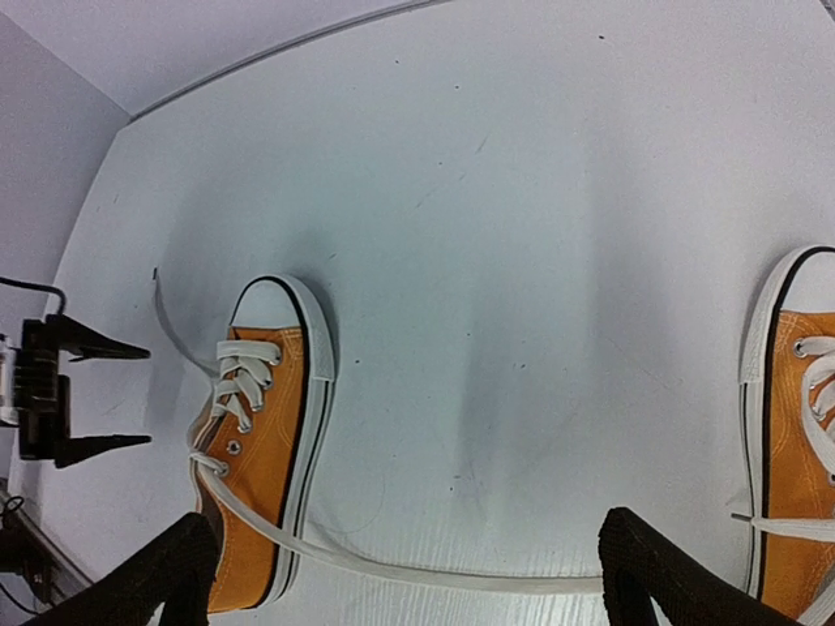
Query: distance left right from fingers to the shoe near (256, 436)?
Result: left: 10.1 cm
Query: what's the forward distance to the shoe near (256, 436) from the fingertips along the gripper's axis
Result: 14.9 cm
